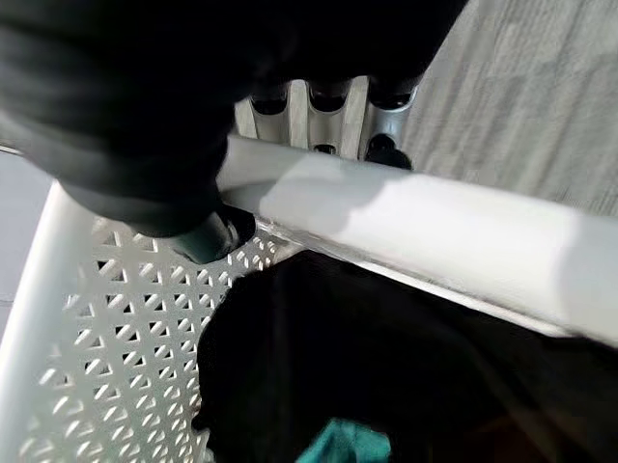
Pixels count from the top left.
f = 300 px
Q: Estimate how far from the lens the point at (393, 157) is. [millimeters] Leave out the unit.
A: 120
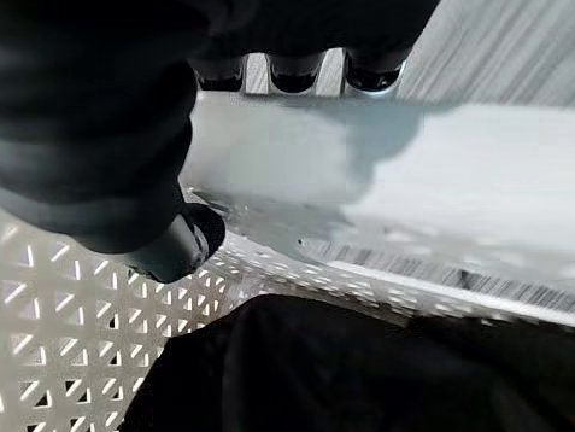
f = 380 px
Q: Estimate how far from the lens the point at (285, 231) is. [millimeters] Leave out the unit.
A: 116
